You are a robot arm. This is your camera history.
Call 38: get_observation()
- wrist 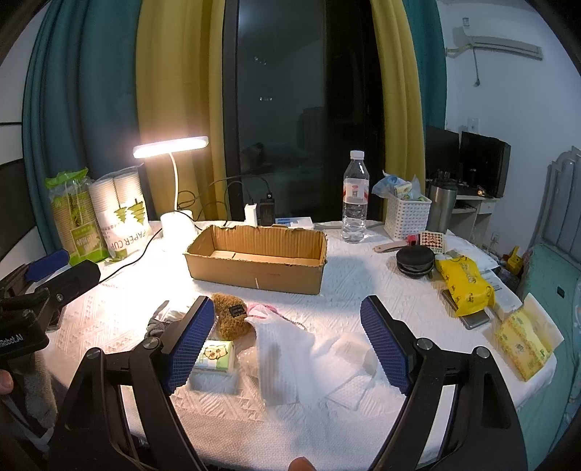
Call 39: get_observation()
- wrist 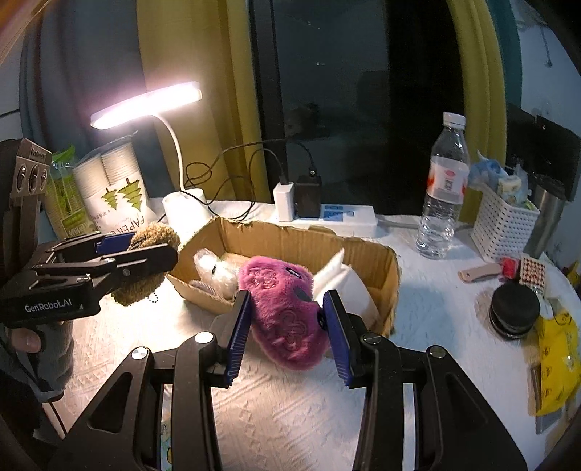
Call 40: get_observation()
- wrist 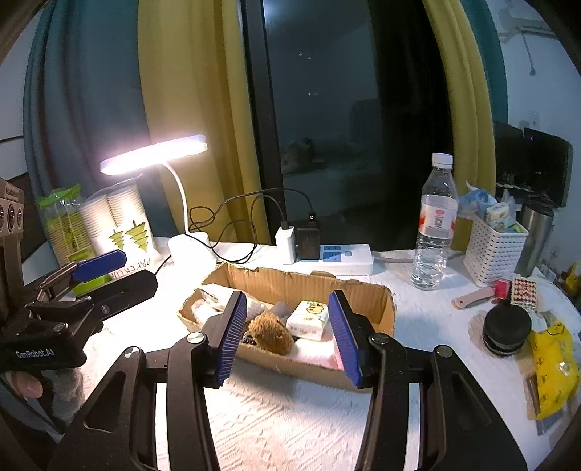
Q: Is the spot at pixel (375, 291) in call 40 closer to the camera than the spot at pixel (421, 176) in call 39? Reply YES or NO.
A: YES
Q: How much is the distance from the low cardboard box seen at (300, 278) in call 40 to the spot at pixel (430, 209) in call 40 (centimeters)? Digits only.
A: 21.5
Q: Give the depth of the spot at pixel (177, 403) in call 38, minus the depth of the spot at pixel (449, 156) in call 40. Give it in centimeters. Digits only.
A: -4.6
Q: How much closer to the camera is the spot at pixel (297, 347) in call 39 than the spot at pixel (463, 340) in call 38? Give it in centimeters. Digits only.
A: 14.3
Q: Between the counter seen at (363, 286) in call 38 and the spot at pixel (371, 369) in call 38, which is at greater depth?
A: counter seen at (363, 286) in call 38
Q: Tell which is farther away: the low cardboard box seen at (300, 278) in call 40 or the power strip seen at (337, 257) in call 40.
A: power strip
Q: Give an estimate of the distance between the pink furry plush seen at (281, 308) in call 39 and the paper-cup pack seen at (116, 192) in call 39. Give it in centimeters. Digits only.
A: 42.4
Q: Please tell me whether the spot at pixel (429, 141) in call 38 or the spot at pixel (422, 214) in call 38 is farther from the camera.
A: spot at pixel (429, 141) in call 38
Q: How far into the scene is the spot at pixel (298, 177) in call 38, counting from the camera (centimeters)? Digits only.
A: 102.7
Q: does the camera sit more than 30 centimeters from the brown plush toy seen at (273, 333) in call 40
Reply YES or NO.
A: NO
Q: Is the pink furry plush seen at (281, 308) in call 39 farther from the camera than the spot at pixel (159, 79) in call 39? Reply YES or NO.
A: NO
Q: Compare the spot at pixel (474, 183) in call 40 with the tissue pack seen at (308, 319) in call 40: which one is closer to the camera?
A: tissue pack seen at (308, 319) in call 40
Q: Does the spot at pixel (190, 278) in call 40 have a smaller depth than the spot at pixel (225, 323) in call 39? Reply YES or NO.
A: NO
